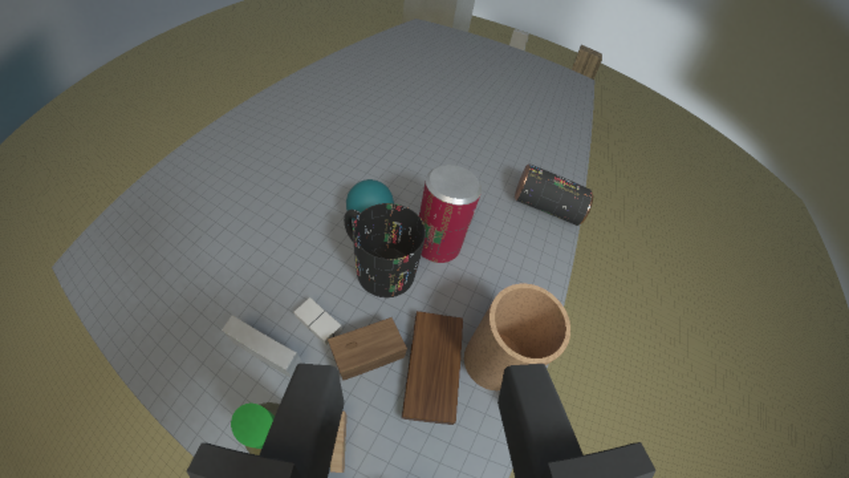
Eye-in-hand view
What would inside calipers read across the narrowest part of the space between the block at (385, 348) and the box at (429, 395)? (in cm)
0.6
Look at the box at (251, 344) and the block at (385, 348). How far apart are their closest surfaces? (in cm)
3.6
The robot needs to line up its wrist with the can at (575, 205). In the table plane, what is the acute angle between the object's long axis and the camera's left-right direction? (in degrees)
21
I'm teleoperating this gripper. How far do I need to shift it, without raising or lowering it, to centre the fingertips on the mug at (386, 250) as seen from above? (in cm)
21.4
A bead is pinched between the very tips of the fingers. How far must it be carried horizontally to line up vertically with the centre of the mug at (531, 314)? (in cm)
15.8
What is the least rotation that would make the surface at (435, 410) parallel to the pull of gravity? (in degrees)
90
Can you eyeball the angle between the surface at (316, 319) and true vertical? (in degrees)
89
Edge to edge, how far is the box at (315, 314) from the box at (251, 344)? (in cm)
3.4
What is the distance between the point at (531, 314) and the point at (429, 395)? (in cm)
13.9
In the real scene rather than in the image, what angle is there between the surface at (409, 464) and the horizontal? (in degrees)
0
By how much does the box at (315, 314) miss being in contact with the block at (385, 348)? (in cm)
0.7
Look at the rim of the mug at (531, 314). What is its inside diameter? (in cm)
7.3
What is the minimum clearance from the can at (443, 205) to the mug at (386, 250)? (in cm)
1.2
